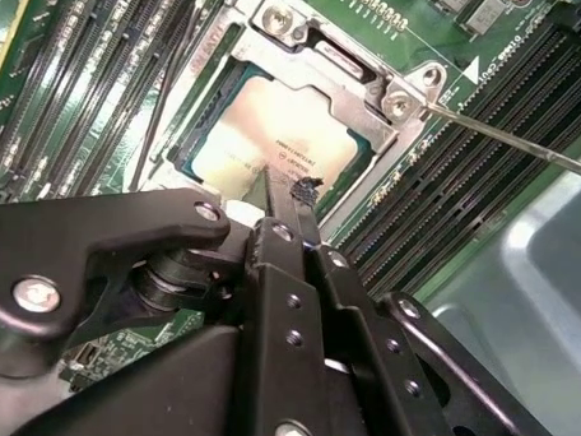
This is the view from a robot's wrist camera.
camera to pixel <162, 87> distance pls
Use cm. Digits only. 15.4
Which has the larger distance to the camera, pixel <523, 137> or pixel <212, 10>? pixel <523, 137>
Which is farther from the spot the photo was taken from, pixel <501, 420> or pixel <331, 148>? pixel <331, 148>
